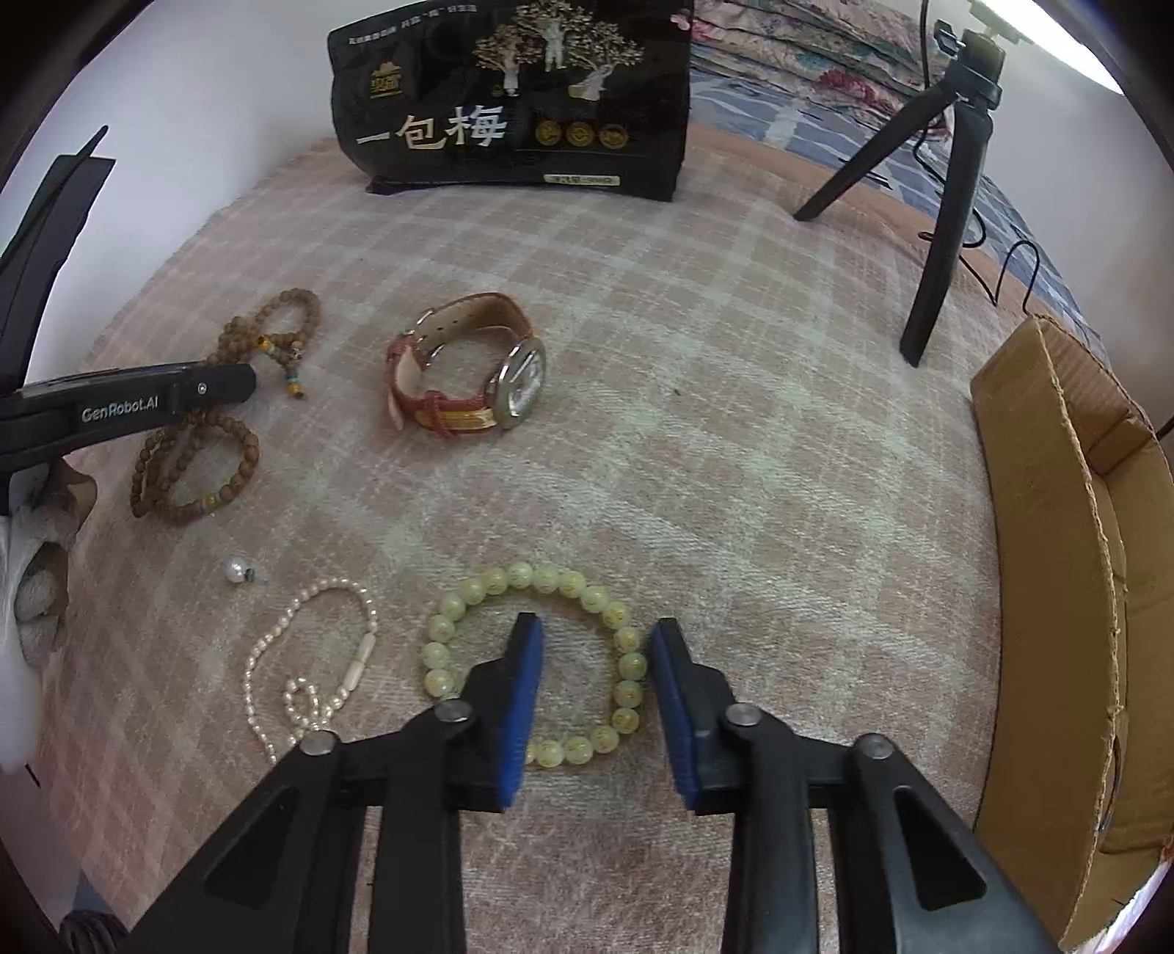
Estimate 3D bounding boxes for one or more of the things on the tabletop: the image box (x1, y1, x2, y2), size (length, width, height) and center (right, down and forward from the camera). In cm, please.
1. wristwatch: [387, 292, 546, 437], [6.2, 5.5, 2.0], [-4.4, -4.2, 15.5] cm

